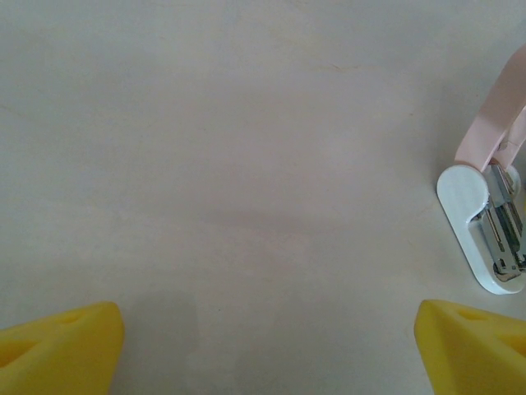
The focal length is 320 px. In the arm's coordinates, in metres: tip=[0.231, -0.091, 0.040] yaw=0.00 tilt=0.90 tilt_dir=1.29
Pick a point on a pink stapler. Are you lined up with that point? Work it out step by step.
Pink stapler: at (481, 191)
Where the gripper would land if lowered vertically: (243, 321)
Error right in the picture ≈ 0.107 m
Error up in the picture ≈ 0.056 m
Picture right, in the arm's axes = (cos(yaw), sin(yaw)) = (cos(0.00), sin(0.00)) = (1.000, 0.000)
Picture up, in the arm's axes = (-sin(yaw), cos(yaw)) = (0.000, 1.000)
Move = error right × picture right + error up × picture up = 0.107 × (1.000, 0.000) + 0.056 × (0.000, 1.000) = (0.107, 0.056) m
New position = tip + move = (0.231, -0.091) + (0.107, 0.056) = (0.338, -0.035) m
Length of the move = √(0.107² + 0.056²) = 0.121 m
Lined up (within 0.02 m)? 0.121 ≥ 0.02, so no
